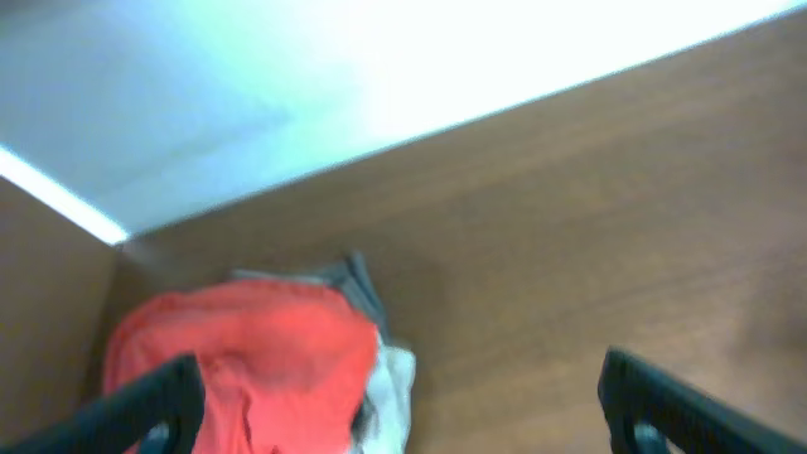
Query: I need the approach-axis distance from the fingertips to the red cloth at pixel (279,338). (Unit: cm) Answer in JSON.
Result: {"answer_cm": 22.4}
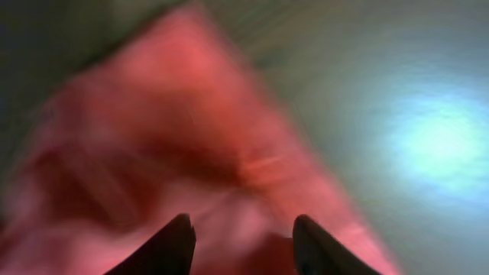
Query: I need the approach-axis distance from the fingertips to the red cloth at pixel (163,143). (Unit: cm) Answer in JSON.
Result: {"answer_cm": 3.4}
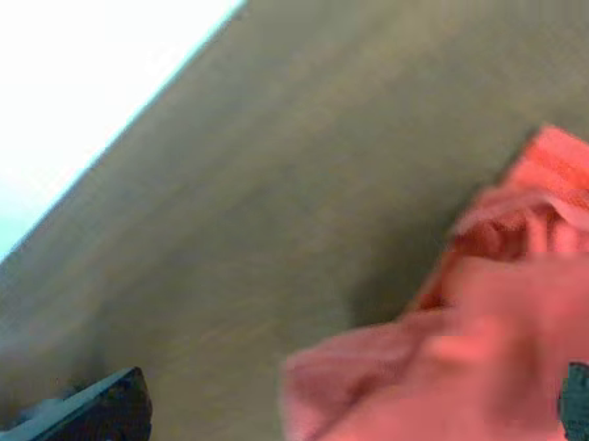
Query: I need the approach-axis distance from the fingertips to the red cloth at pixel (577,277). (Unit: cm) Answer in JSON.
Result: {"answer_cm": 9.5}
